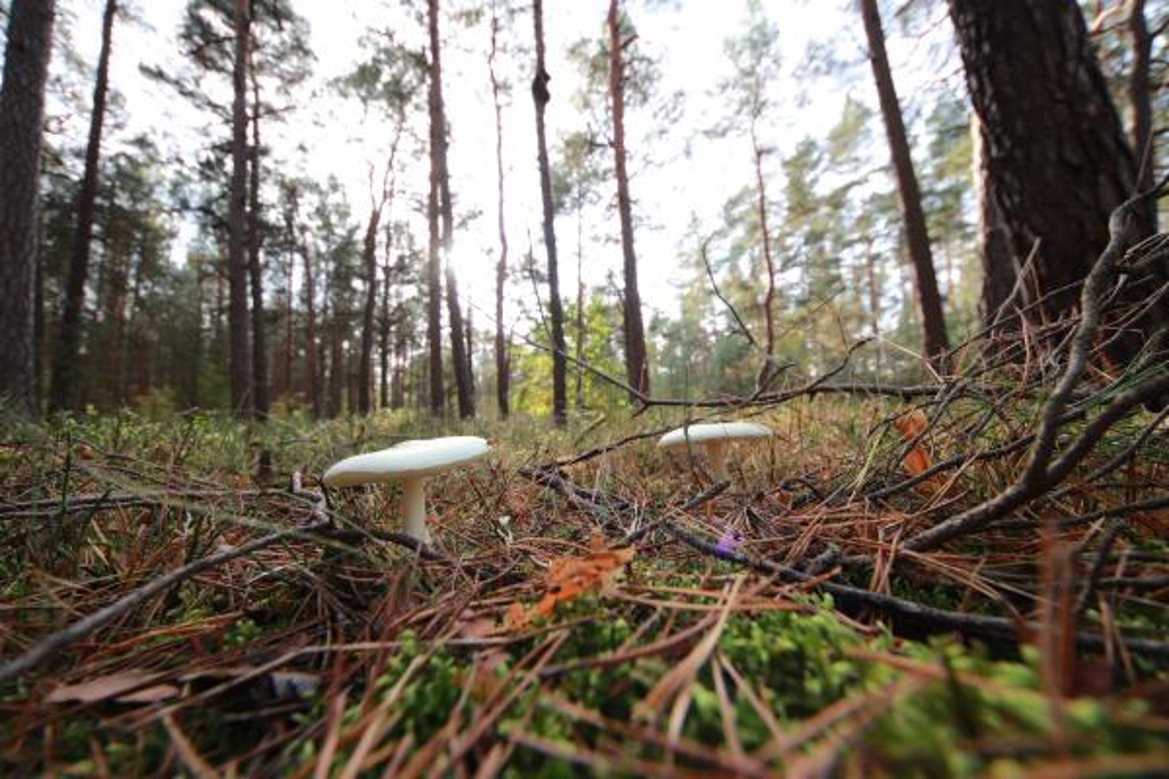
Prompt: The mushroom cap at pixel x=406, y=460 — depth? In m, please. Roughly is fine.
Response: 0.26 m.

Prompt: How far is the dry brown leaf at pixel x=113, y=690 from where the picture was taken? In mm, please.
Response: 188 mm.

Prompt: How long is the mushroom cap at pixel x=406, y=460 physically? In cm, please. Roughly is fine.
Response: 8 cm.

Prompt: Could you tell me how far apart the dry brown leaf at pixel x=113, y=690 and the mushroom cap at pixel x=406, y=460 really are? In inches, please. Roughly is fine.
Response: 5 in.

